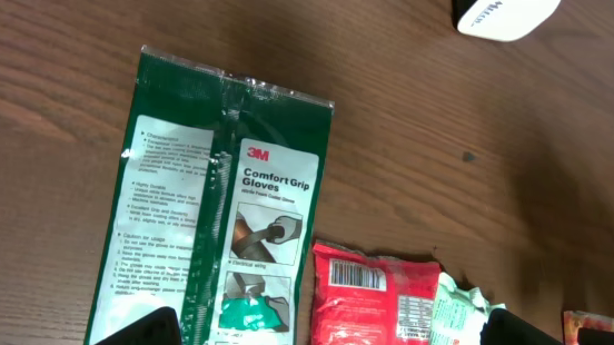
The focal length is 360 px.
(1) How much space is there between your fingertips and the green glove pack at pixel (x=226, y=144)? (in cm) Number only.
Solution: 18.9
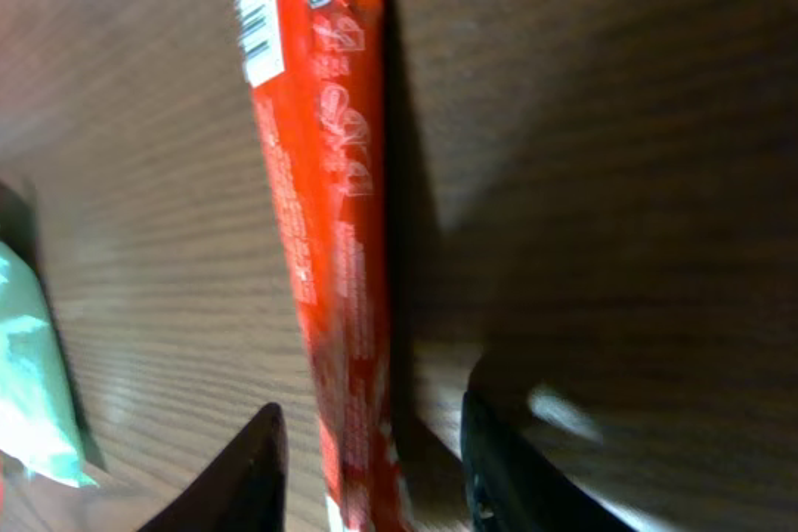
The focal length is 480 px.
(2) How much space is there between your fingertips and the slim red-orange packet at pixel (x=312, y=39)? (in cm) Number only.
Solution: 7.3
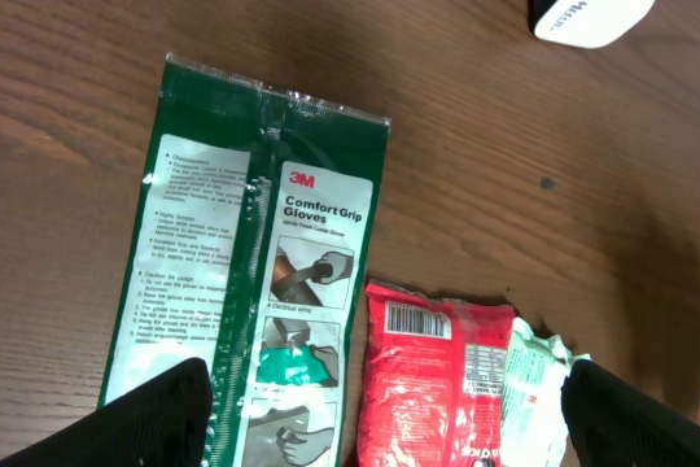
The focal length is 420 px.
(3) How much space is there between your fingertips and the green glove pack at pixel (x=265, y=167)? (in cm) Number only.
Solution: 18.9
